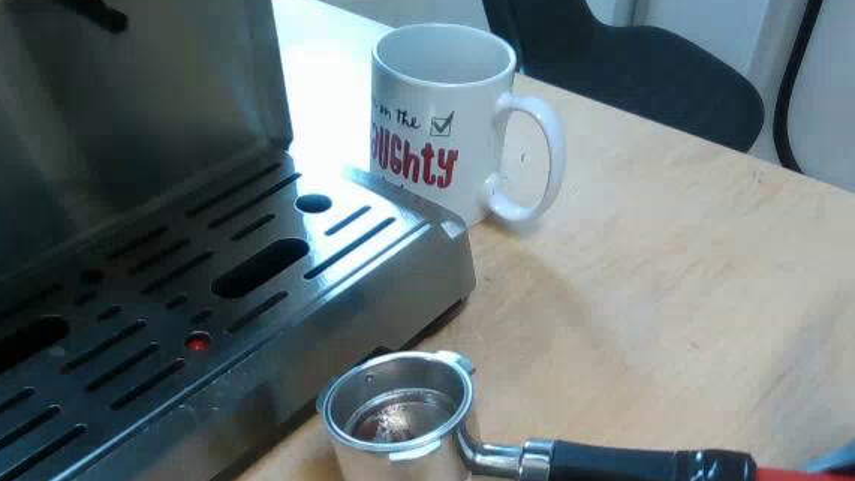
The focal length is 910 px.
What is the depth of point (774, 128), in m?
1.364
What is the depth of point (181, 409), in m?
0.357
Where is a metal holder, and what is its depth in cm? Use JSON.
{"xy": [399, 426], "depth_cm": 37.7}
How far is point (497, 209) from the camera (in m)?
0.543
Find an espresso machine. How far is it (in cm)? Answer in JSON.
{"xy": [77, 171], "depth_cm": 41.2}
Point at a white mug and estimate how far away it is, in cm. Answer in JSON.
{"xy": [442, 119], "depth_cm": 49.6}
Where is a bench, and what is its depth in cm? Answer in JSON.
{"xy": [646, 292], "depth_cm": 51.6}
